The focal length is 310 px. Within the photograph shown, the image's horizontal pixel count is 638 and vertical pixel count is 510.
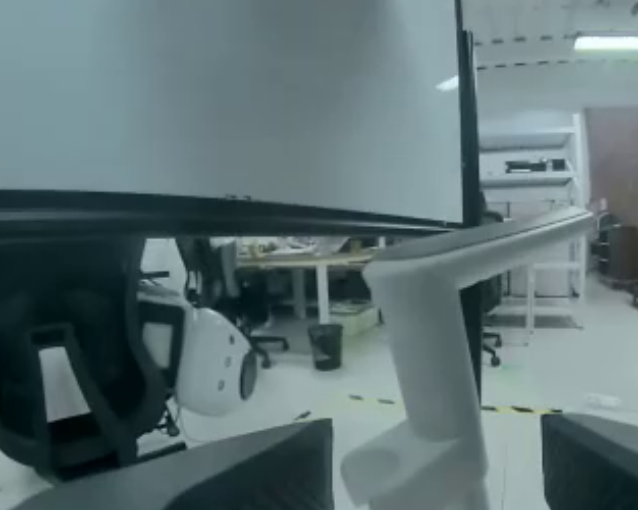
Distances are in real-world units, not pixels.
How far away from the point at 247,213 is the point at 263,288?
2.027 m

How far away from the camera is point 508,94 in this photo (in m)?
2.857

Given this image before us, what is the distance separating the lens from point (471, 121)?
38.0 cm

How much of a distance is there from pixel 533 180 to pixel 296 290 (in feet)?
8.911

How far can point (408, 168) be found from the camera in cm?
29.8

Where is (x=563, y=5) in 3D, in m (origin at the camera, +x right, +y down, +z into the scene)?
(1.828, -2.213, 1.618)

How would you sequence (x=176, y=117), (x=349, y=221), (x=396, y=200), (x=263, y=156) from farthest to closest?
(x=396, y=200) > (x=349, y=221) > (x=263, y=156) > (x=176, y=117)

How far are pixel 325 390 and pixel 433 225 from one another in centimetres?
161.5

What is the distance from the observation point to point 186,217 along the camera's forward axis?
0.168m

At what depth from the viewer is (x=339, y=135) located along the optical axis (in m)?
0.237

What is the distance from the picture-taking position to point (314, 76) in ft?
0.717

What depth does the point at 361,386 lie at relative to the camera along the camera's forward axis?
1709 millimetres

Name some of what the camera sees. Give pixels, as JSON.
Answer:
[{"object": "white handle post", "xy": [467, 425]}]

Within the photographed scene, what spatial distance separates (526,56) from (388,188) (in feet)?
11.138

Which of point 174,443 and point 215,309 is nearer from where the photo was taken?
point 174,443

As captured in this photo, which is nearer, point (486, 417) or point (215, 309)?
point (486, 417)

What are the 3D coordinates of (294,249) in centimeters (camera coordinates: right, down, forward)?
(-21.8, -4.5, 285.3)

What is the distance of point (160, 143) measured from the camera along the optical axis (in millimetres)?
158
